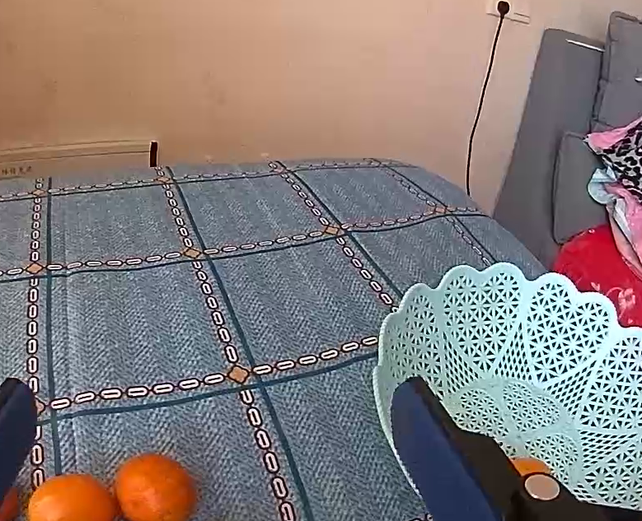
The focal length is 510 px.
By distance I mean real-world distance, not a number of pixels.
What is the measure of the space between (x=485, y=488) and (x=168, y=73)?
1132mm

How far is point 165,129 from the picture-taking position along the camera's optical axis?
3.676ft

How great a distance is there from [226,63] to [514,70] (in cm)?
90.6

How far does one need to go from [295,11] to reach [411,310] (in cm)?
97.4

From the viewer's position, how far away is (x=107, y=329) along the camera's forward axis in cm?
31.5

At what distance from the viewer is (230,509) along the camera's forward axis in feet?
0.791

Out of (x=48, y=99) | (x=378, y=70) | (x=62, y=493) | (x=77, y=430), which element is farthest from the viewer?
(x=378, y=70)

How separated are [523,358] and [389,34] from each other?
1067mm

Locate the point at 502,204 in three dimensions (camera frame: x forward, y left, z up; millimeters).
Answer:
(1686, -639, 187)

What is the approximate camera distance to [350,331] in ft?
1.186

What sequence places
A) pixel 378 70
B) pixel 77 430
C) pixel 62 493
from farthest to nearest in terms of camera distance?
pixel 378 70 > pixel 77 430 > pixel 62 493

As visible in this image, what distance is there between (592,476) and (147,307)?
33.2 centimetres

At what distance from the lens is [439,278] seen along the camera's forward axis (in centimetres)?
42.1

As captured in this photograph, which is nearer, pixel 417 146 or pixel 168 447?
pixel 168 447

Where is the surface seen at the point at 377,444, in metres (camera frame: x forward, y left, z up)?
(0.292, -0.037, -0.110)

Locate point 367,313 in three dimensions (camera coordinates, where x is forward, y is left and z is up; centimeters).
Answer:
(37.7, -3.5, -3.9)

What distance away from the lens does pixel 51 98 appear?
0.963 meters

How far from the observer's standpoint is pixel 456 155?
1527 millimetres

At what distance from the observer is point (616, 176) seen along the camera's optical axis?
130.4 cm

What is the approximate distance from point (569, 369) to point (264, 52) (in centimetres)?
100.1

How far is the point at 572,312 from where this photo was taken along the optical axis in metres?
0.349

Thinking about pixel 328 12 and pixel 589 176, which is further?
pixel 589 176

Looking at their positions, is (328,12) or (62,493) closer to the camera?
(62,493)
